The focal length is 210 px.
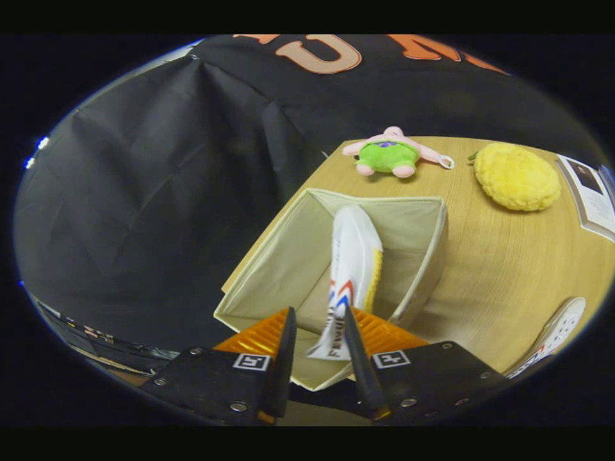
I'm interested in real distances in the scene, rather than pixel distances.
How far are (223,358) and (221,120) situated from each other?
1029 mm

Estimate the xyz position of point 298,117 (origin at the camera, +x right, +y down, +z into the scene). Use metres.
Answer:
(-0.049, -0.639, 0.893)

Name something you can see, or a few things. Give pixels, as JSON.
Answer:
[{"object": "open beige fabric storage box", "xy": [434, 256]}, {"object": "wooden table", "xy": [498, 282]}]

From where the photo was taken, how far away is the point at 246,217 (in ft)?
3.452

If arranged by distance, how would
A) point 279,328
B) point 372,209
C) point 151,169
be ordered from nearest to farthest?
point 279,328
point 372,209
point 151,169

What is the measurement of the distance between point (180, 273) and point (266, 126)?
3.032 ft

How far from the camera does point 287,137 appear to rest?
3.280 ft

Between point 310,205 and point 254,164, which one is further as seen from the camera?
point 254,164

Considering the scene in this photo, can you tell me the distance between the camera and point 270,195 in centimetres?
111.7

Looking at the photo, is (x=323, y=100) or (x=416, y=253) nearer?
(x=416, y=253)

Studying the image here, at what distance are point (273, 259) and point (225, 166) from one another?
773 millimetres

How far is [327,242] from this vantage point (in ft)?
1.208

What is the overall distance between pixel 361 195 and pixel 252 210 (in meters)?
0.727

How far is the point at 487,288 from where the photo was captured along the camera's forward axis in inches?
7.95

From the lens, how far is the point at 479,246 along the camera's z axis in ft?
0.791

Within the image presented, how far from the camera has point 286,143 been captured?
1.011 m

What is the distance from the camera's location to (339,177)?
1.853 ft

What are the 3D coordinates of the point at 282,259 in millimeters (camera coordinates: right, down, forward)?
(-39, 51, 317)
